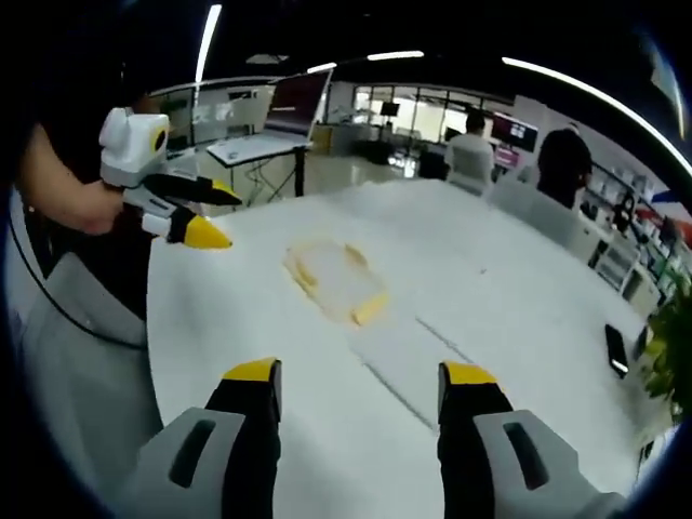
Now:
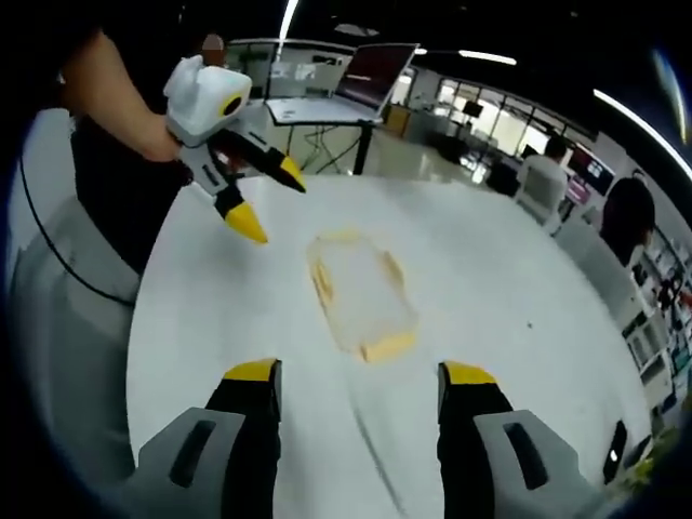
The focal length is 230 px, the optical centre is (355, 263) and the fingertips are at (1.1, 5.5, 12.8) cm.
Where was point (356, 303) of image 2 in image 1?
[335, 287]
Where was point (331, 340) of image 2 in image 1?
[325, 317]
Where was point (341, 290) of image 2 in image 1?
[320, 281]
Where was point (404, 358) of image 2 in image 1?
[386, 317]
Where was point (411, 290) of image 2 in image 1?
[375, 267]
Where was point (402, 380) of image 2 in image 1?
[391, 332]
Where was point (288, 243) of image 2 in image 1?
[264, 259]
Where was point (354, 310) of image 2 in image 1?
[335, 292]
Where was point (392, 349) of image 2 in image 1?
[374, 312]
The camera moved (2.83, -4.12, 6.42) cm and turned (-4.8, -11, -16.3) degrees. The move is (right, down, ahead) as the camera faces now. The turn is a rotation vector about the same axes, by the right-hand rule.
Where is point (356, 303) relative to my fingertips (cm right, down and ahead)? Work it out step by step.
Same point in image 1: (335, 287)
Lens distortion: small
Without the rotation = (335, 287) rotated by (4.8, 11, 16.3) degrees = (376, 268)
Shift in y = 268 - 303 = -35 px
Pixels from centre = 268 - 263 = 5 px
Depth = (focal length · move down - pixels from centre · move ahead) / shift = (230 · (-4.12) - 5 · 6.42) / (-35) = (-947.6 - 32.1) / (-35) = -979.7 / (-35) = 28.0 cm
Right of the camera = (x - centre x) · depth / focal length = (356 - 355) · 28.0 / 230 = 0.1 cm
Down from the camera = (y - centre y) · depth / focal length = (303 - 263) · 28.0 / 230 = 4.9 cm
From the fingertips = (right, down, depth) - fingertips = (0.1, 4.9, 28.0) - (1.1, 5.5, 12.8) = (-1.0, -0.6, 15.2) cm
Would closing now pinch that exact spot? no
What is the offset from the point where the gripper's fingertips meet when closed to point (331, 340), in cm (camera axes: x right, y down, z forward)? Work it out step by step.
Same point in image 1: (325, 317)
Lens distortion: small
Without the rotation = (325, 317) rotated by (4.8, 11, 16.3) degrees = (358, 293)
Shift in y = 293 - 340 = -47 px
Pixels from centre = 293 - 263 = 30 px
Depth = (focal length · move down - pixels from centre · move ahead) / shift = (230 · (-4.12) - 30 · 6.42) / (-47) = (-947.6 - 192.6) / (-47) = -1140.2 / (-47) = 24.3 cm
Right of the camera ≈ -2.6 cm
Down from the camera ≈ 8.4 cm
From the fingertips = (right, down, depth) - fingertips = (-2.6, 8.4, 24.3) - (1.1, 5.5, 12.8) = (-3.7, 2.9, 11.5) cm
Would closing now pinch that exact spot? no
